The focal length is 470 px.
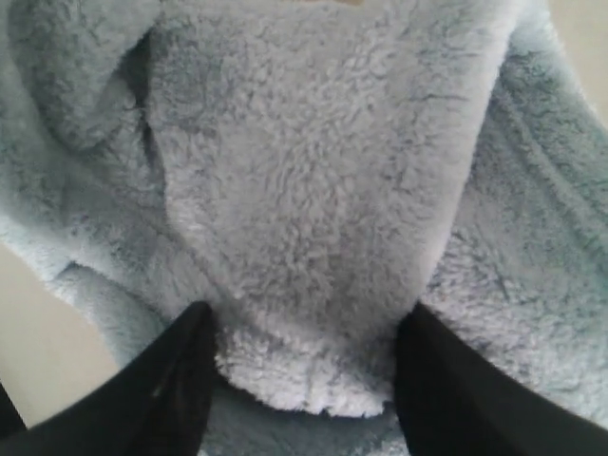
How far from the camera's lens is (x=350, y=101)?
10.0cm

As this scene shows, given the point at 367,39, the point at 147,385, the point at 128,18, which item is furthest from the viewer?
the point at 128,18

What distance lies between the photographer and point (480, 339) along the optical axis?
10.3 centimetres

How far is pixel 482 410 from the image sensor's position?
71 millimetres

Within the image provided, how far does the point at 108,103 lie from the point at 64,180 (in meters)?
0.03

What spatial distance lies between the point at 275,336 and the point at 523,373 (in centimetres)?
5.5

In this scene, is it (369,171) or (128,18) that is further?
(128,18)

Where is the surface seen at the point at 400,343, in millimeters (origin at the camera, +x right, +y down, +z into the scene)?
(22, 30, 105)

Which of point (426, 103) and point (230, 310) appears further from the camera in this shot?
point (230, 310)

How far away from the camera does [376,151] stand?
3.85 inches

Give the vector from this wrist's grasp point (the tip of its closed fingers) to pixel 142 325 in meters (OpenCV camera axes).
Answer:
(-0.045, 0.002, 0.015)

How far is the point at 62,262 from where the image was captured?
5.66 inches

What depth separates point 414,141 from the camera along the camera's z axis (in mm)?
94

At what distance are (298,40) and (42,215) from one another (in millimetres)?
85

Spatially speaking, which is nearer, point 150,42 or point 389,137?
point 389,137

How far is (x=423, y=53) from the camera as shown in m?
0.09

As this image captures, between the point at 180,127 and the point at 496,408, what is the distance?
95mm

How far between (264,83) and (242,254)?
40mm

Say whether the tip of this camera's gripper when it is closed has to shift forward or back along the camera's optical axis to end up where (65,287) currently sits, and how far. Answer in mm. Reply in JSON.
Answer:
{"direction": "forward", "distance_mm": 27}

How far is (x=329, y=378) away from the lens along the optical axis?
0.11 metres

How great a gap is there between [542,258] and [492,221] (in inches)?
0.52

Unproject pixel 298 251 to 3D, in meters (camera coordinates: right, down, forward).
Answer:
(-0.001, 0.010, 0.105)

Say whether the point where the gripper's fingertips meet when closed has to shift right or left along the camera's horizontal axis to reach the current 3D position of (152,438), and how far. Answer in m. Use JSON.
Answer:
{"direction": "left", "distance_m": 0.024}

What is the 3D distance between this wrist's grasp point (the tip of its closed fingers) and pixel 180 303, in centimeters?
3.2

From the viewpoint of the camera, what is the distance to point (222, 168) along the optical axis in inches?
4.53

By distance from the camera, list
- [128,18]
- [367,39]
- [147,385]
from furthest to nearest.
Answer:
[128,18], [367,39], [147,385]

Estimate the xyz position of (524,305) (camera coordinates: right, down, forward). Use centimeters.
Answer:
(4.8, 2.1, 10.3)
